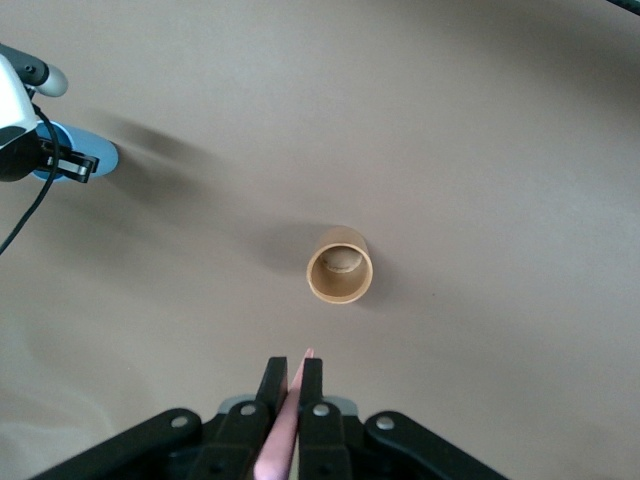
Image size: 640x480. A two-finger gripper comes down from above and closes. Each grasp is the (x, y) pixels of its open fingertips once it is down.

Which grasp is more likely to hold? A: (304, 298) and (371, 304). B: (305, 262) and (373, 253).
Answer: B

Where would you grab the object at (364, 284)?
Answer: [[312, 249], [369, 252]]

